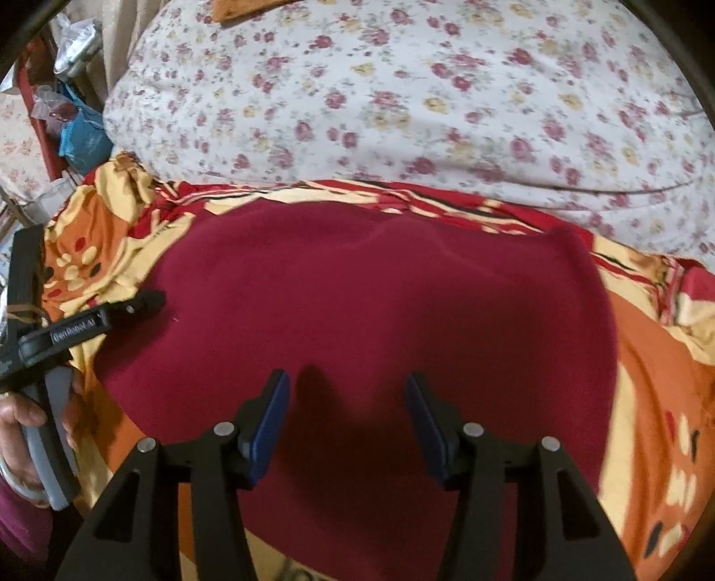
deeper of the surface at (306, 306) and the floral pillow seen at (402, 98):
floral pillow seen at (402, 98)
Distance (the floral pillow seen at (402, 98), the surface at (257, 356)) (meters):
0.303
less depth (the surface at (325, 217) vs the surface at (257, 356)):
surface at (257, 356)
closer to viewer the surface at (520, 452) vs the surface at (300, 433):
surface at (520, 452)
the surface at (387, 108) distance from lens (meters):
0.251
